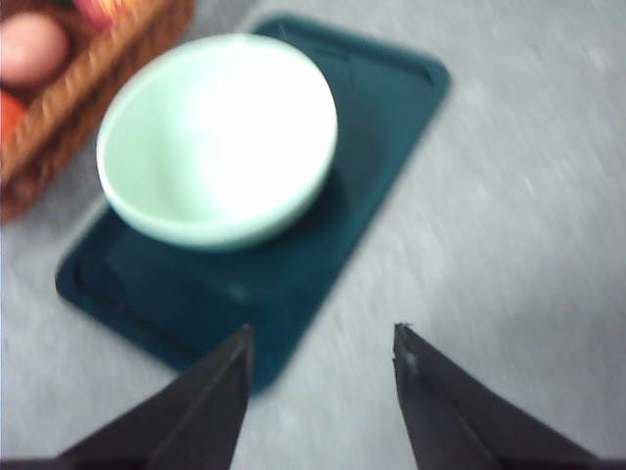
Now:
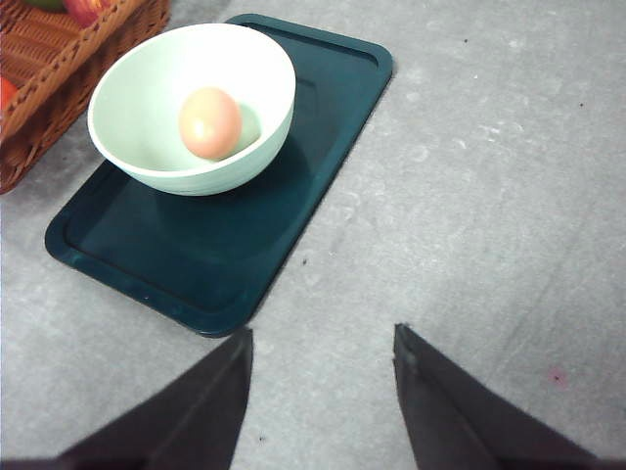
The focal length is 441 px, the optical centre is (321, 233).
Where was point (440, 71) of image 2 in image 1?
[504, 89]
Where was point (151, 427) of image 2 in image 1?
on the gripper
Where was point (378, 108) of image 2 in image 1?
[428, 133]
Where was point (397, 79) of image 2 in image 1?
[452, 97]
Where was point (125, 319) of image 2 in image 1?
[139, 376]
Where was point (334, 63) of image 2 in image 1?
[379, 75]
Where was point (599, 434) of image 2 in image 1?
out of view
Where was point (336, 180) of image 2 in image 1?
[377, 221]
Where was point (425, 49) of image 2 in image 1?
[488, 60]
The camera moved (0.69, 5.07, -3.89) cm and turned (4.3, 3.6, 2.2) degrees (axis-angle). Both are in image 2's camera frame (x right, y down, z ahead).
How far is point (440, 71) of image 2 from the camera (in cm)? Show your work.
Same point in image 1: (504, 89)
Lens distortion: small
Corrected for the turn = (504, 89) rotated by (-4.3, -3.6, -2.2) degrees = (464, 122)
Parallax in y = 122 - 71 = 51 px
Pixels from centre = 122 - 233 = -111 px
Depth = (focal length · move down - pixels from centre · move ahead) / parallax = (441 · 5.07 - (-111) · (-3.89)) / 51 = (2235.87 - 431.79) / 51 = 1804.08 / 51 = 35.4 cm
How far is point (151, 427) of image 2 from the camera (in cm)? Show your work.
Same point in image 1: it moves with the camera, so can't triangulate
Depth ≈ 7.5 cm
